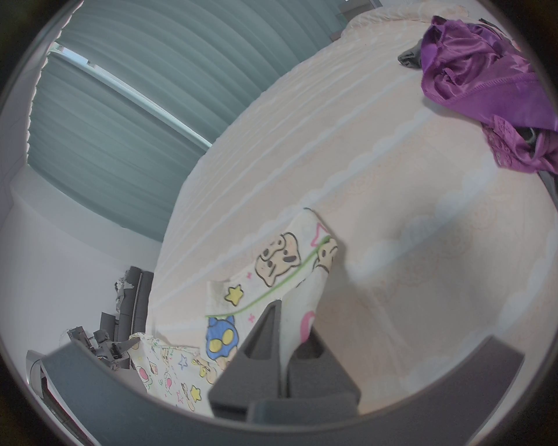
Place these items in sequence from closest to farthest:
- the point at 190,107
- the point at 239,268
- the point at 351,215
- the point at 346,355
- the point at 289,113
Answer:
the point at 346,355 < the point at 351,215 < the point at 239,268 < the point at 289,113 < the point at 190,107

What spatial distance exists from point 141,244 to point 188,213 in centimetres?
191.1

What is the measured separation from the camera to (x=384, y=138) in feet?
0.363

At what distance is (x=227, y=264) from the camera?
182mm

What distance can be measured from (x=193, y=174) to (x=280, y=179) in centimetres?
84.8

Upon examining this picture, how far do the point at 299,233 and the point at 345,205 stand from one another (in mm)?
44

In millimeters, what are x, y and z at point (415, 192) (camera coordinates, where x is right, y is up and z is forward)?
(94, 21, 80)

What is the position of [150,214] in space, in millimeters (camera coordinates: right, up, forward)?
(-1616, 108, 1526)

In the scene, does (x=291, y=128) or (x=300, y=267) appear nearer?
(x=300, y=267)

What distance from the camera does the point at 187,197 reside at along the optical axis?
61.1 cm

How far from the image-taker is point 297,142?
200mm

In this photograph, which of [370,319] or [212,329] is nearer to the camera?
[370,319]

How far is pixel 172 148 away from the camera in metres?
1.097

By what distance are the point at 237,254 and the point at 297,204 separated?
94 millimetres

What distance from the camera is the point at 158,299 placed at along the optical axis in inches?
14.30

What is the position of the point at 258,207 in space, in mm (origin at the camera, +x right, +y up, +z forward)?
(-26, 20, 191)

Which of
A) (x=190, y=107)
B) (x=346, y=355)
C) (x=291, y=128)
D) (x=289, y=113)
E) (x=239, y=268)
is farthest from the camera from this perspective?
(x=190, y=107)

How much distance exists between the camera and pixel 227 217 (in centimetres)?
23.9

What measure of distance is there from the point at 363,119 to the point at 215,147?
2.586 feet

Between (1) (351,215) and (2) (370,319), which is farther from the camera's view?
(1) (351,215)

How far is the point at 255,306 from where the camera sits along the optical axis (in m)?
0.122

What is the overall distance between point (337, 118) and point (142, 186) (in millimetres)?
1909

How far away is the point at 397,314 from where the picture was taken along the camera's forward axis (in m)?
0.062
